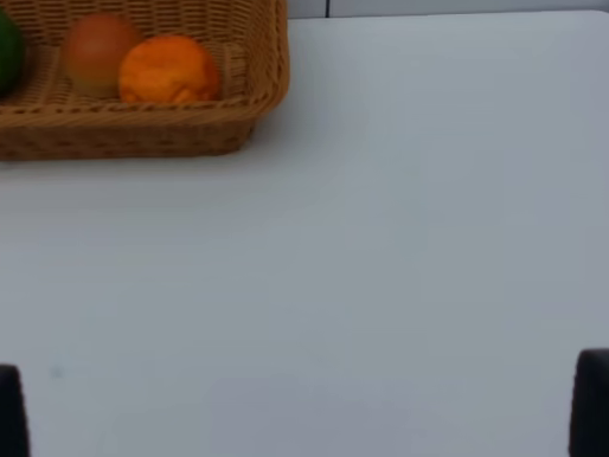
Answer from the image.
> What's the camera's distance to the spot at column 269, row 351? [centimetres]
43.0 centimetres
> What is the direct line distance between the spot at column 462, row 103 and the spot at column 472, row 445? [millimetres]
294 millimetres
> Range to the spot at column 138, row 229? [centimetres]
49.6 centimetres
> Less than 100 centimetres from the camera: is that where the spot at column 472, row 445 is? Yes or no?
yes
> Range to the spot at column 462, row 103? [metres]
0.586 metres
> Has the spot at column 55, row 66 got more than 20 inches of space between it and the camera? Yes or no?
yes
